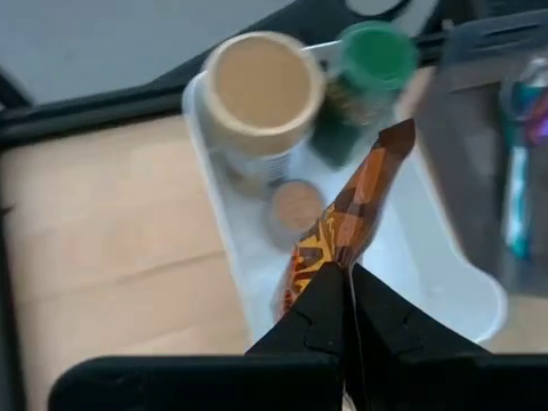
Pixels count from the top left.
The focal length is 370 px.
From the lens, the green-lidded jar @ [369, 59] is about 0.19 metres away.
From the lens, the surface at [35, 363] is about 0.25 metres away.
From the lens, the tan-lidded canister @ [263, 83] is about 0.18 metres away.
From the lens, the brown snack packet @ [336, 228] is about 0.11 metres away.
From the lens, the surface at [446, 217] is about 0.29 metres away.
